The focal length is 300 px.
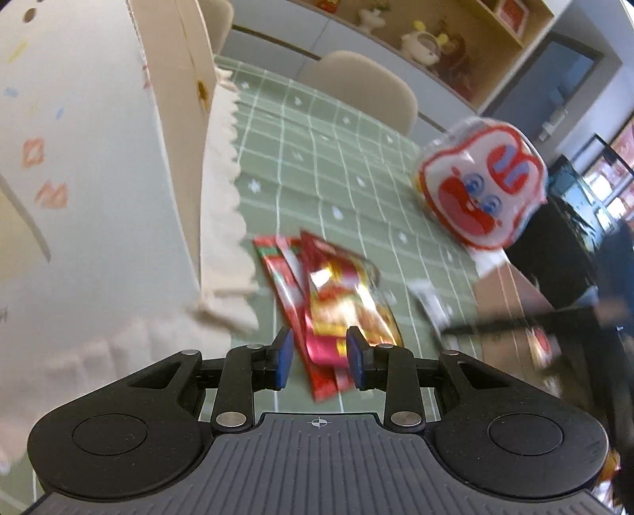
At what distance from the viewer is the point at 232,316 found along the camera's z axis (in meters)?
0.197

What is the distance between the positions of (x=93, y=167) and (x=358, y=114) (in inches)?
20.86

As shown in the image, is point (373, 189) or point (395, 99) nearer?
point (373, 189)

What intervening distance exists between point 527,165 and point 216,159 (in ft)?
1.476

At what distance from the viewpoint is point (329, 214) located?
33.4 centimetres

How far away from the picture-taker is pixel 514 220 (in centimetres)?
41.8

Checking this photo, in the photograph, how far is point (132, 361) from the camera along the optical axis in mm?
141

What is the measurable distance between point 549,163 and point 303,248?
2455mm

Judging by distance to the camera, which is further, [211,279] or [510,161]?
[510,161]

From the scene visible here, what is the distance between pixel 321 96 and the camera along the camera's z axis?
0.497 meters

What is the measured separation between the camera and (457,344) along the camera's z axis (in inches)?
12.15

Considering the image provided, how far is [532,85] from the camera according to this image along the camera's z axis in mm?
1990

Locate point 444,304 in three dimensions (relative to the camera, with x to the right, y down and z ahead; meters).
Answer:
(0.158, 0.053, 0.342)

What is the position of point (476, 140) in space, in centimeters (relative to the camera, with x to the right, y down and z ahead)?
(24.5, -18.8, 38.4)

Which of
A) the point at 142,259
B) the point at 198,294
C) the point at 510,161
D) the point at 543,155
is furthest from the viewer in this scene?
the point at 543,155

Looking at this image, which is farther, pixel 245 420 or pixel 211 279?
pixel 211 279

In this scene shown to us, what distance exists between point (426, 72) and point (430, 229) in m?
1.078

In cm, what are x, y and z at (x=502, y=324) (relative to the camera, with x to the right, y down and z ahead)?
(13.5, 4.6, 18.3)

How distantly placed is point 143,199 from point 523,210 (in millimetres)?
522

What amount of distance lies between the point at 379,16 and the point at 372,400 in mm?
1531

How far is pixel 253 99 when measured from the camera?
0.435 metres

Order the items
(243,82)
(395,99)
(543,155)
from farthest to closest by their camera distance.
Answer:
1. (543,155)
2. (395,99)
3. (243,82)

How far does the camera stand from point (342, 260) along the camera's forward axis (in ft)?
0.876
